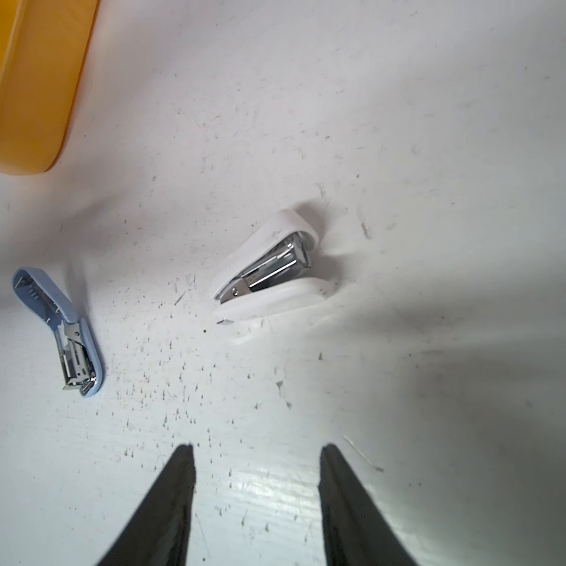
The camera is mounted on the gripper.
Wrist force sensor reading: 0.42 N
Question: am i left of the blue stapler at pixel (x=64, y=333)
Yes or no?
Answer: no

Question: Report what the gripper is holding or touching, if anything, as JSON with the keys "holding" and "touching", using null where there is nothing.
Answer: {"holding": null, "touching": null}

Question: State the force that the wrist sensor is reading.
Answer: 0.42 N

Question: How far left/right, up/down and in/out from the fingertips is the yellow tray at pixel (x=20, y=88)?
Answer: left by 21.4 cm, then up by 10.1 cm, then forward by 27.6 cm

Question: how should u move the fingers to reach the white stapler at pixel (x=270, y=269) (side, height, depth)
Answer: right by 0.9 cm, then up by 1.9 cm, then forward by 8.3 cm

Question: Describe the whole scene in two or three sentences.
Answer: Two small staplers, one white and one light blue, lie on a scuffed white surface marked with dark specks. Part of a yellow-orange plastic object, possibly a tray or bin, shows in the top left corner. Two dark gripper fingers reach in from the bottom edge.

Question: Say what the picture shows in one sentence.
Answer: A gripper's view of a worn white surface with a white stapler, a blue stapler and part of a yellow-orange container.

